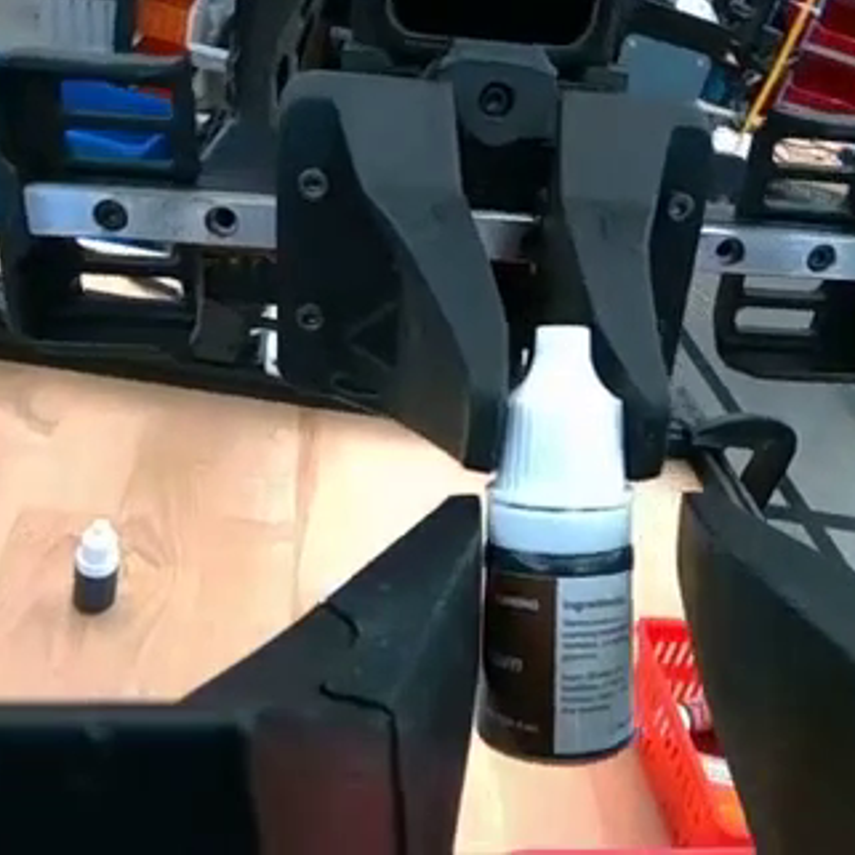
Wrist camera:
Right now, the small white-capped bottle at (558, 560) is 0.014m from the gripper tips.
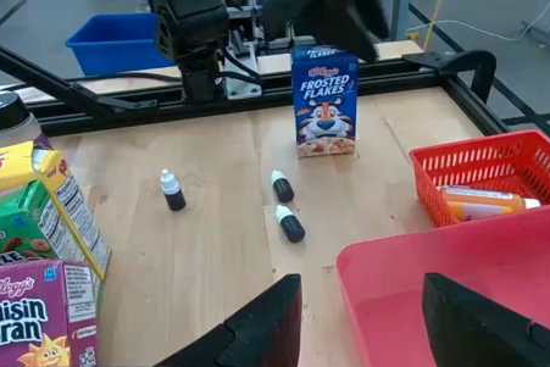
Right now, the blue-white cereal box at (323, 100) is 0.369m from the gripper tips.
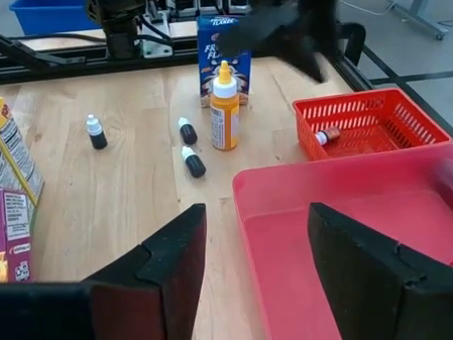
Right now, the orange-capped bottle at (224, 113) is 0.290m from the gripper tips.
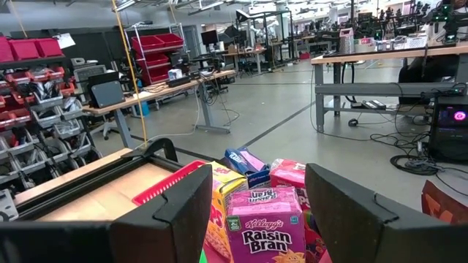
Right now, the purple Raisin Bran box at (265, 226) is 0.135m from the gripper tips.
